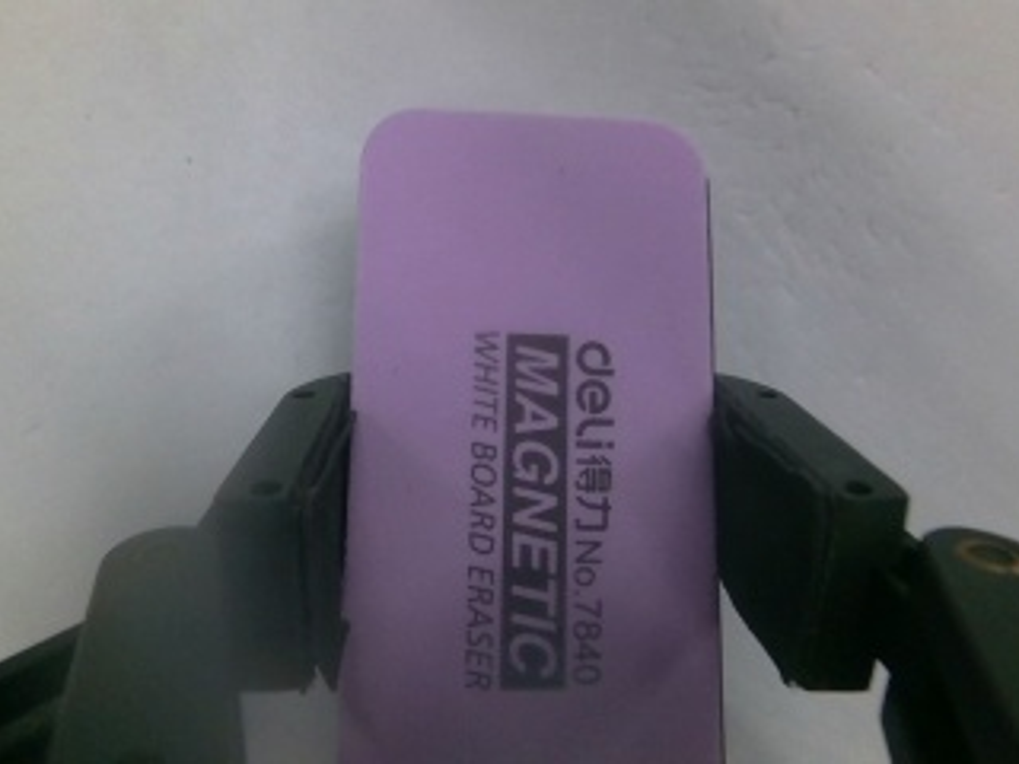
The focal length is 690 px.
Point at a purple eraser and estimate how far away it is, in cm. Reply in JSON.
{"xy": [533, 596], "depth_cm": 7.8}
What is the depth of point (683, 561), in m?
0.079
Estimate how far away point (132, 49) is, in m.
0.125
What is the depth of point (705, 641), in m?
0.079
